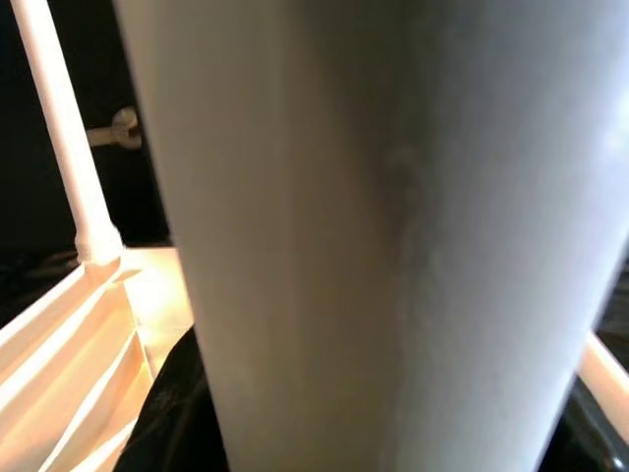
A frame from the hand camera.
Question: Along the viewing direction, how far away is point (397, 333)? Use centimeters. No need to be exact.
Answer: 5 cm

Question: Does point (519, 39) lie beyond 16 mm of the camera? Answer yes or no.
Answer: Yes

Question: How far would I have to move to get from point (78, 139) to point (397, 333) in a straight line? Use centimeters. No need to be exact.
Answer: 44 cm

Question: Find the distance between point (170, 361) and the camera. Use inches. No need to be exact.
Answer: 3 in

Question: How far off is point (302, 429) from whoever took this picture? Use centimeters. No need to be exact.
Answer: 6 cm

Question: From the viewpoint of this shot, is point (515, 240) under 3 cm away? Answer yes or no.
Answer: No

